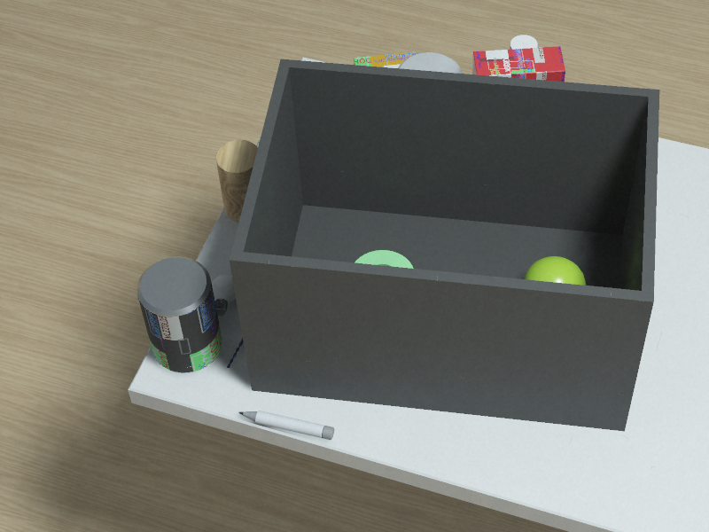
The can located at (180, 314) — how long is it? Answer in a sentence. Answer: The length of the can located at (180, 314) is about 0.12 meters.
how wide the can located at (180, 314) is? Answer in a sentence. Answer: The can located at (180, 314) is approximately 0.07 meters in width.
